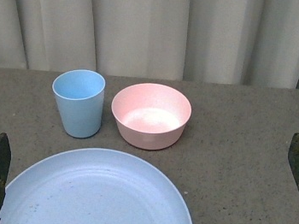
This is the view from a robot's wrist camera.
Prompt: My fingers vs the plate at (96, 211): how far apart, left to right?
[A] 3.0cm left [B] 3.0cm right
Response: [A] 3.0cm left

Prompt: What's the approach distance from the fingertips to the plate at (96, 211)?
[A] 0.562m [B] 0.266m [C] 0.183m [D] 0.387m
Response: [C] 0.183m

